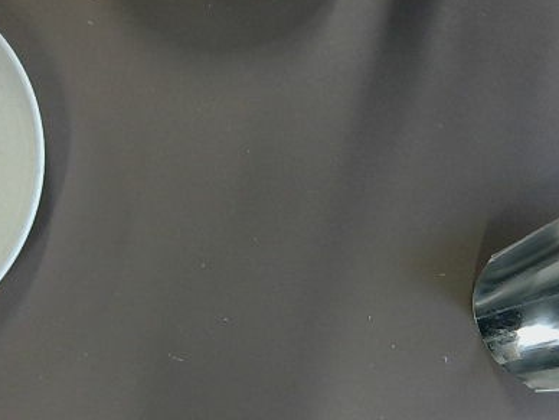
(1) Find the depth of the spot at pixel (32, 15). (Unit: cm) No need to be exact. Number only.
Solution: 38
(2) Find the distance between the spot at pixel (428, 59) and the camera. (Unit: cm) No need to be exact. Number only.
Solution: 36
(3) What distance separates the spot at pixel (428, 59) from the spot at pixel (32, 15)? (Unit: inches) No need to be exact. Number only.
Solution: 9
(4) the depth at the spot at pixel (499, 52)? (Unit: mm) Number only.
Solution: 353
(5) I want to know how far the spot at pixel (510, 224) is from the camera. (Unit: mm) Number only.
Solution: 343
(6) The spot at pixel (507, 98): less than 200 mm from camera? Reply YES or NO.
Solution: NO
